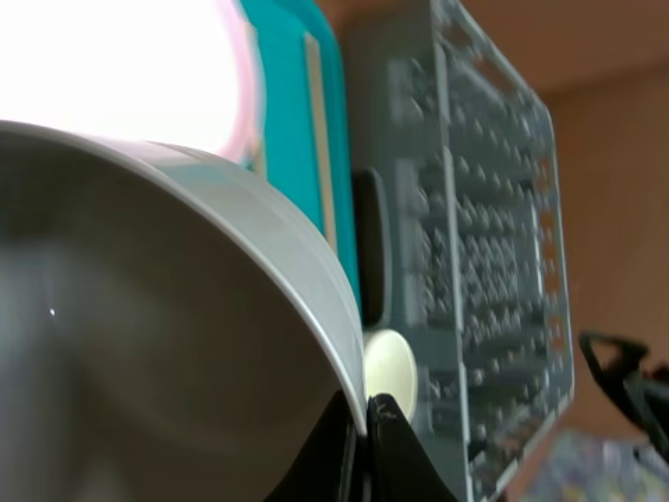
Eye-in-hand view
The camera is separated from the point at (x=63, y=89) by 10 inches.
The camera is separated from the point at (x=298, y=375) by 5 inches.
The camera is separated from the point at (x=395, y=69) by 17 inches.
